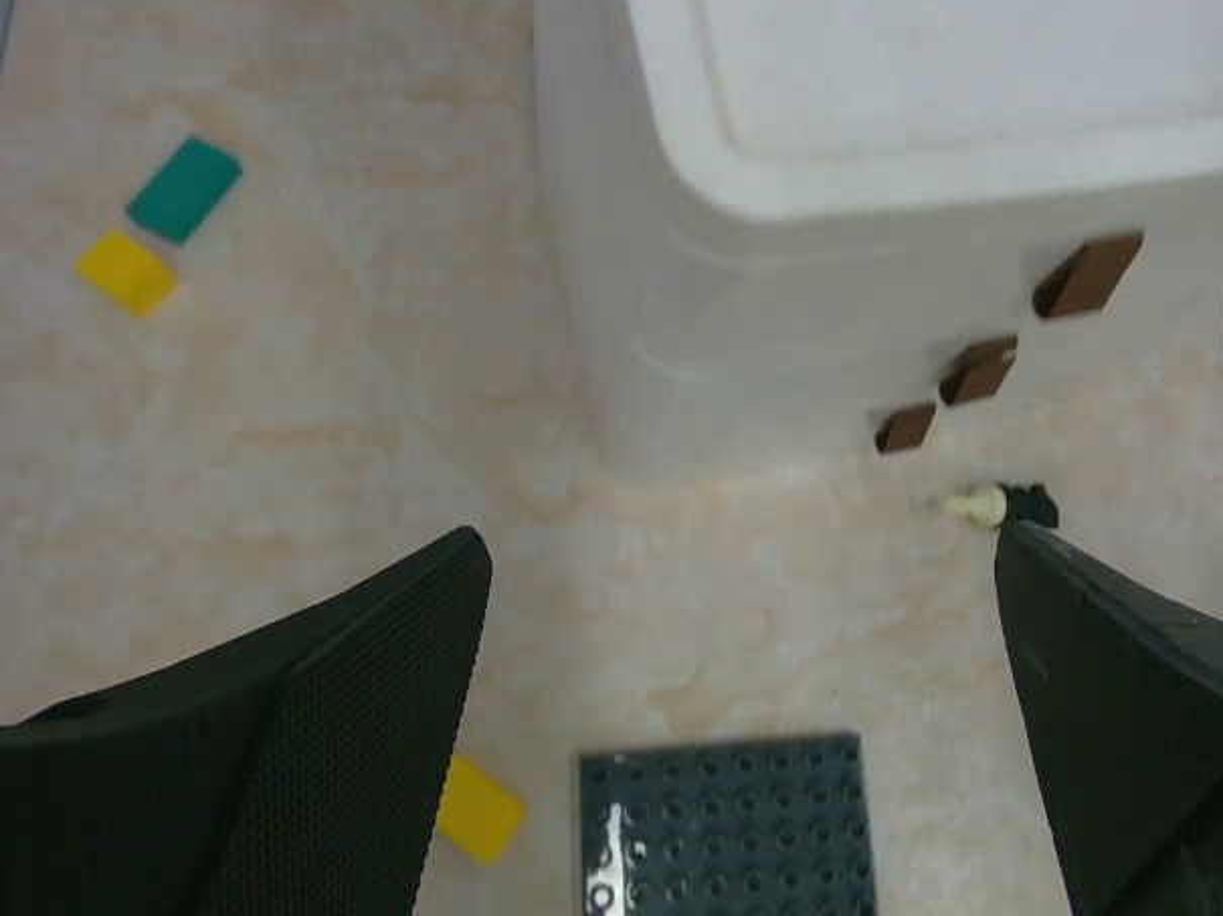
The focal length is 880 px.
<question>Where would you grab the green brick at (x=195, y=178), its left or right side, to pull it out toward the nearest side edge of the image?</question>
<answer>left</answer>
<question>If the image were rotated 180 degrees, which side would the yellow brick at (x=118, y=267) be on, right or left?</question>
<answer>right</answer>
